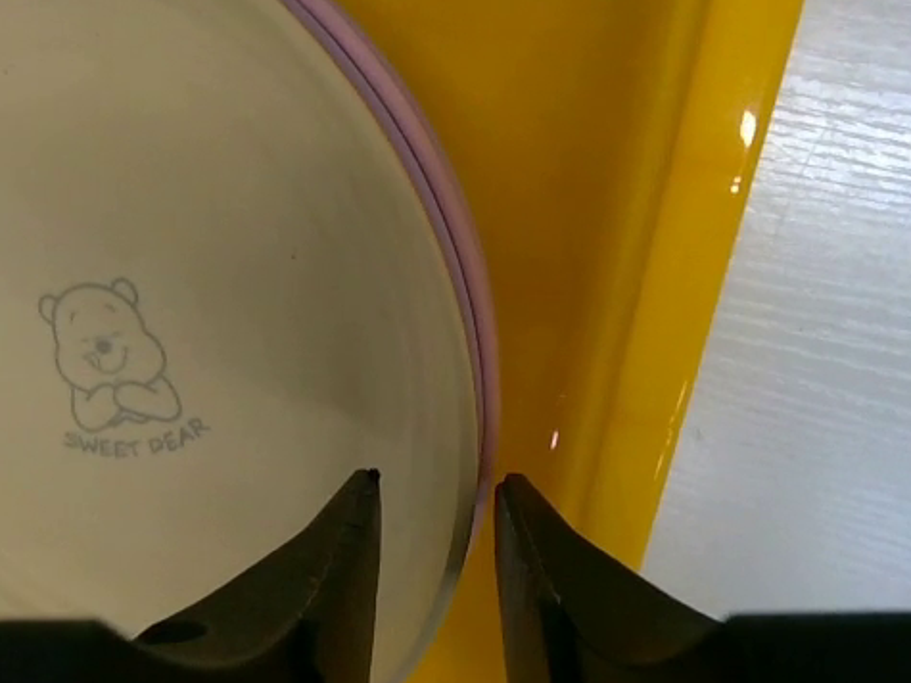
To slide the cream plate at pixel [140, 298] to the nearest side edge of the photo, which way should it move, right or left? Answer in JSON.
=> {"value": "left"}
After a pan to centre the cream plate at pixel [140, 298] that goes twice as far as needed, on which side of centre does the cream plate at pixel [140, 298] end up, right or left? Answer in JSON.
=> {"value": "right"}
